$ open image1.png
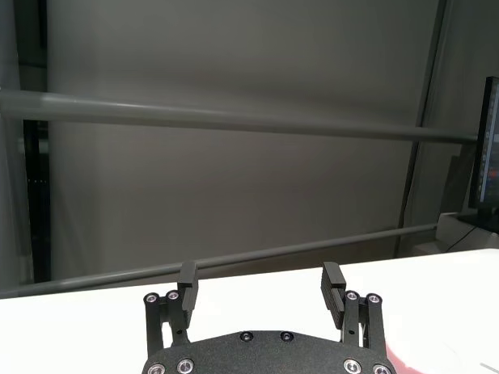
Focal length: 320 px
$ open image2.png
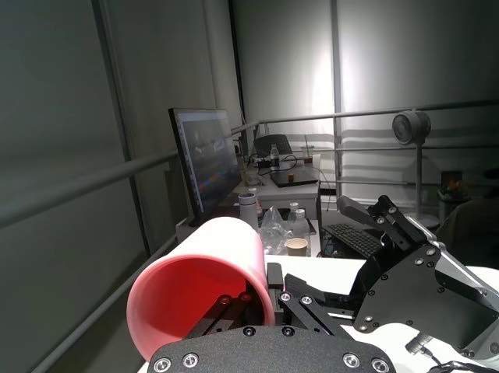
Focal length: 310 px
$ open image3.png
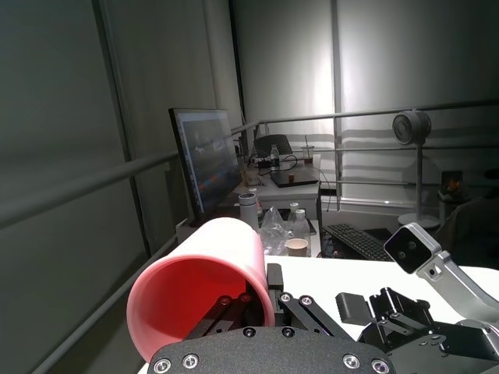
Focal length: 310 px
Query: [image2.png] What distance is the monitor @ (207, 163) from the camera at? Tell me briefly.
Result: The z-distance from the camera to the monitor @ (207, 163) is 1.086m.
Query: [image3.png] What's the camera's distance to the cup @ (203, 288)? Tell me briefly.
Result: The cup @ (203, 288) sits 0.201m from the camera.
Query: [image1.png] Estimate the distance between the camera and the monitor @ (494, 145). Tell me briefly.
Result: The distance between the lens and the monitor @ (494, 145) is 0.879m.
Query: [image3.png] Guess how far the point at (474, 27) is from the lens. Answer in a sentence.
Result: The estimated depth of the point at (474, 27) from the camera is 2.319m.
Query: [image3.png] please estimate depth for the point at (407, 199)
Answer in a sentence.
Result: By my estimate, the point at (407, 199) is 2.867m from the camera.
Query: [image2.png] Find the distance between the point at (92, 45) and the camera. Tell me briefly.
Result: The point at (92, 45) sits 1.085m from the camera.
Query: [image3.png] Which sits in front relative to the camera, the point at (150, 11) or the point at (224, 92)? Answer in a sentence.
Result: Of the point at (150, 11) and the point at (224, 92), the shallower in depth is the point at (150, 11).
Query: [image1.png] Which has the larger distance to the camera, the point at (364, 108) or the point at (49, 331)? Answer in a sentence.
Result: Looking at the point at (364, 108) and the point at (49, 331), the one further back is the point at (364, 108).
